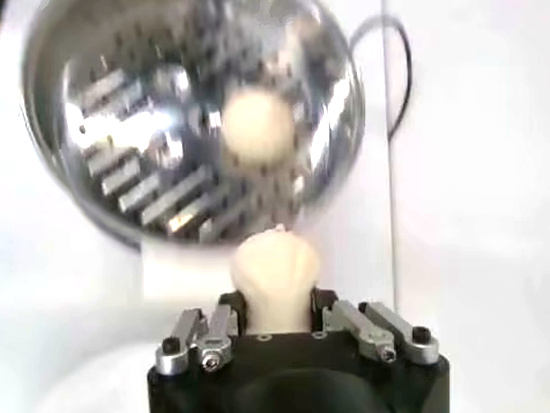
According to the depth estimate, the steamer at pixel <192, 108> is thirty-eight centimetres from the camera.
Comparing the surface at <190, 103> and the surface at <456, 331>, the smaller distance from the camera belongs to the surface at <190, 103>.
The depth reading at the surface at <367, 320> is eighteen centimetres.
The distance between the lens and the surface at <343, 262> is fifty-seven centimetres.
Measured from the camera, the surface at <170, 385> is thirteen centimetres away.
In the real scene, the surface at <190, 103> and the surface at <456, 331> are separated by fifty-one centimetres, point to point.
